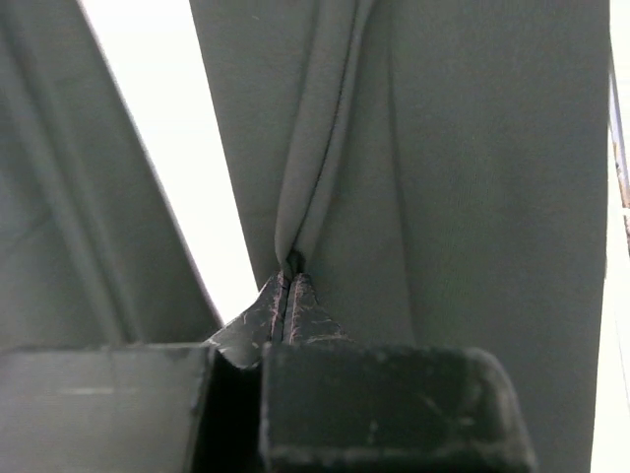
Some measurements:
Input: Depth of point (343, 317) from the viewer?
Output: About 181 mm.
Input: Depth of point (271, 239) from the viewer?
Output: About 173 mm.
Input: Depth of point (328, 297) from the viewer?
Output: About 178 mm.
